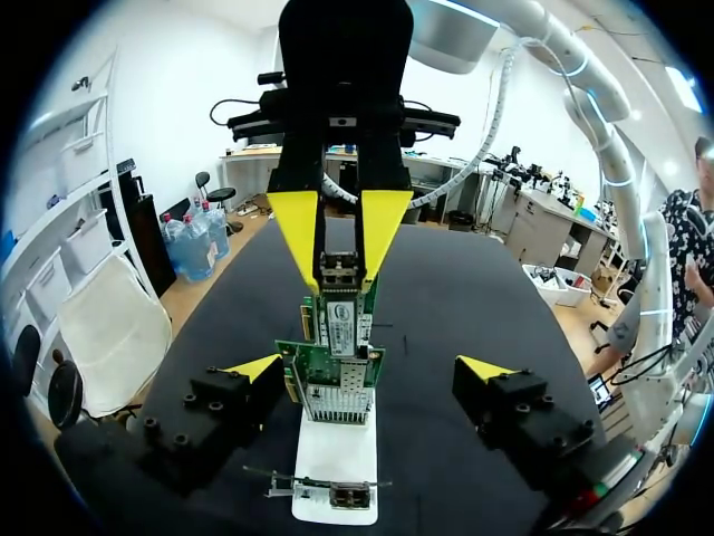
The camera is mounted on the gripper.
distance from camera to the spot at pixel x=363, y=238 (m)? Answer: 0.118 metres
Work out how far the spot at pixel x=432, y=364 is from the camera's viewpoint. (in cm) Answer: 29.0 centimetres
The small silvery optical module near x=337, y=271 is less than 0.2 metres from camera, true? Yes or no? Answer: yes
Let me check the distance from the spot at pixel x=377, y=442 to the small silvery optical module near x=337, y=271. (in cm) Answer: 20.3 centimetres
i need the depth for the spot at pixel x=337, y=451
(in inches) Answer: 7.3 inches
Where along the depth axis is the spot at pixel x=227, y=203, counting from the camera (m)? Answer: 2.397 metres
